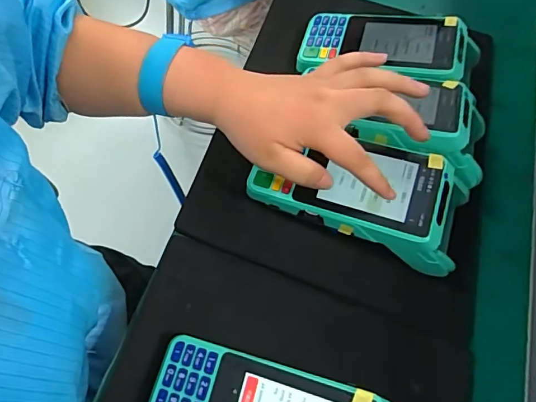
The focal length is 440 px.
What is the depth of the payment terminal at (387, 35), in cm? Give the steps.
Edge pixels: (302, 39), (479, 51)
Actual size ≈ 17.6 cm
Apparent size = √((479 − 302)² + (51 − 39)²) = 177 px
Distance from the camera = focal length × actual size ÷ apparent size = 440 × 17.6 ÷ 177 = 43.8 cm
